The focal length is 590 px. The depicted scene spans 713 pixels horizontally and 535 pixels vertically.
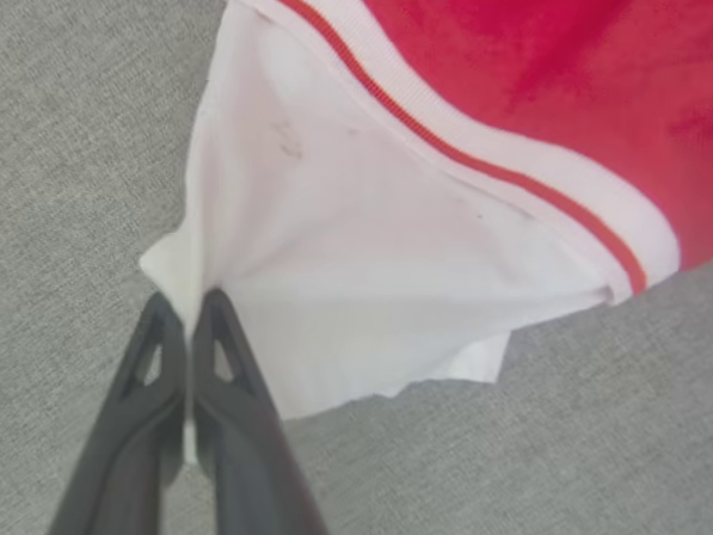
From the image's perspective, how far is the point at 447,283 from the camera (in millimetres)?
159

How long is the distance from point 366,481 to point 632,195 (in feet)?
0.351

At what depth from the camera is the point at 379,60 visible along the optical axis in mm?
161

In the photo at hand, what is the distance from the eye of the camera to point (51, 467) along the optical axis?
17.0 cm

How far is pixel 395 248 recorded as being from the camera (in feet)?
0.519

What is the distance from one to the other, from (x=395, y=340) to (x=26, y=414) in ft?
0.384

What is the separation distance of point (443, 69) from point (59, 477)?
0.167 m

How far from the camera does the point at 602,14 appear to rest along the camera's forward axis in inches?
6.99

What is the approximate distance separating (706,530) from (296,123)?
17.7 centimetres

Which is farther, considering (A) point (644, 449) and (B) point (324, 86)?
(A) point (644, 449)

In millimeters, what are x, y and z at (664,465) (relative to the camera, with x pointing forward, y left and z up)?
(197, -90, -59)

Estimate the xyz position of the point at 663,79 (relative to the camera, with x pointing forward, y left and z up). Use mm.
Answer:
(171, -79, 49)

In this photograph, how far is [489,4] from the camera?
6.71 inches

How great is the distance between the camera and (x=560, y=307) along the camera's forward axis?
0.166 m

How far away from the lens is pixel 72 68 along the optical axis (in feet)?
0.553

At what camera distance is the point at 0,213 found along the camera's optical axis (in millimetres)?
166

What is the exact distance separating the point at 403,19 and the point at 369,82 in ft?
0.064

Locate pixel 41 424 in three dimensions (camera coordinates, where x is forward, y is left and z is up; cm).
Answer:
(16.9, 9.9, -5.0)

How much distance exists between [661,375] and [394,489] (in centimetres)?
8.5

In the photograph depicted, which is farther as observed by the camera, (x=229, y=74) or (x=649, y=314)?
(x=649, y=314)
